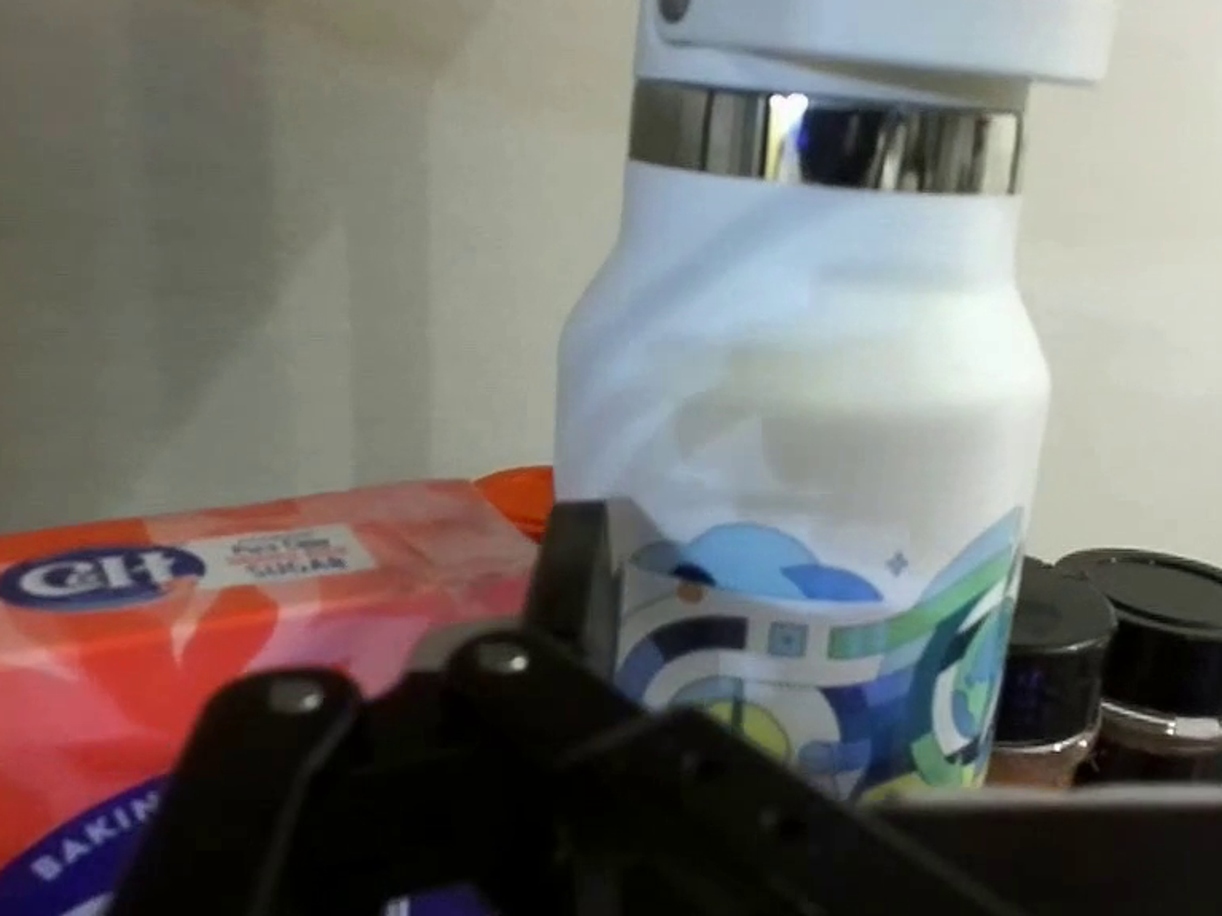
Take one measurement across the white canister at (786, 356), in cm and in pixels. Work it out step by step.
Actual size ~ 7.0 cm
Edges: (569, 319), (1046, 401)
Size in pixels = sqrt((1046 - 569)**2 + (401 - 319)**2) = 484 px
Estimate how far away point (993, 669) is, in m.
0.177
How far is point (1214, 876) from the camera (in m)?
0.089
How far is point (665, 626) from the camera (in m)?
0.161
